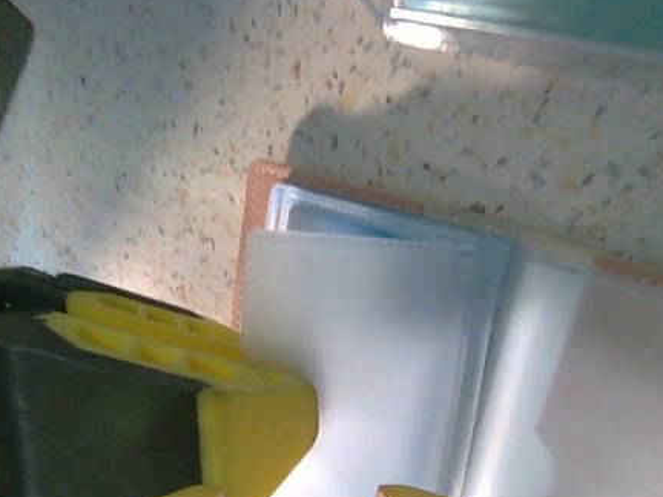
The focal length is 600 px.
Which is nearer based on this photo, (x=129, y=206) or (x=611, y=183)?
(x=611, y=183)

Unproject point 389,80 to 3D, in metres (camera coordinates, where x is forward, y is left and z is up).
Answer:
(0.159, -0.014, 0.043)

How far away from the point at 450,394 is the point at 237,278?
0.087 m

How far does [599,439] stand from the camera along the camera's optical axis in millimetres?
122

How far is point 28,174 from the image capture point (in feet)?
0.919

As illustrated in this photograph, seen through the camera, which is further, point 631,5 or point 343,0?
point 343,0

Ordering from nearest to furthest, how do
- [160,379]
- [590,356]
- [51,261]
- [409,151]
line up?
[160,379] < [590,356] < [409,151] < [51,261]

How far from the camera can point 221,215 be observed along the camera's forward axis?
20.1 cm

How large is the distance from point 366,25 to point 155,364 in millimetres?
103

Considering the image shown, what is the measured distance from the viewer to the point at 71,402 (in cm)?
10.0

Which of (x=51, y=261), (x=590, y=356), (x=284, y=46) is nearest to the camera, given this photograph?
(x=590, y=356)

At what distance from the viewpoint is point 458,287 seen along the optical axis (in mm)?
138

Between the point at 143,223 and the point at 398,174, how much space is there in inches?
4.45

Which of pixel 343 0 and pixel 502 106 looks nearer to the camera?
pixel 502 106

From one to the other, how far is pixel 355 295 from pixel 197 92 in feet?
0.328

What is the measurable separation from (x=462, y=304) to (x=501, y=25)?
2.47 inches

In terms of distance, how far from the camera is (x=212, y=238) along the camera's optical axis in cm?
20.5

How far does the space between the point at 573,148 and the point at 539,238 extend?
0.81 inches

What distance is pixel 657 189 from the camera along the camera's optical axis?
0.408 ft

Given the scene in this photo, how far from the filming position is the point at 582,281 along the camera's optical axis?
0.131m

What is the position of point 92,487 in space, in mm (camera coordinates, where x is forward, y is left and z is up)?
(102, 43, -43)

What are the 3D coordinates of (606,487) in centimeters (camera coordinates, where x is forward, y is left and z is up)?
(12.0, -5.5, -4.8)

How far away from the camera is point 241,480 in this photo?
0.113 meters
